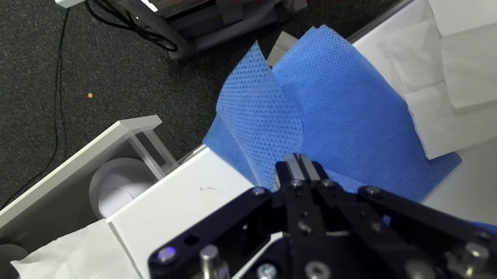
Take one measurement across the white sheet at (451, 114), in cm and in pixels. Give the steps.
Actual size ≈ 8.6 cm
Opposite edges: (416, 127), (490, 102)
Size in the image = √((490 - 416)² + (127 - 102)²) = 78 px
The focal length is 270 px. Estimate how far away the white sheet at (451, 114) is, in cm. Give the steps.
Depth = focal length · actual size / size in the image = 270 · 8.6 / 78 = 29.8 cm
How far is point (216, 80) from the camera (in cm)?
121.3
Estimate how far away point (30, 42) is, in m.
1.221
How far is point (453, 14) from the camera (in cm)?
29.5
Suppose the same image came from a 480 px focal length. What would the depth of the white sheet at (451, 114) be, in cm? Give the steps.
Depth = focal length · actual size / size in the image = 480 · 8.6 / 78 = 52.9 cm
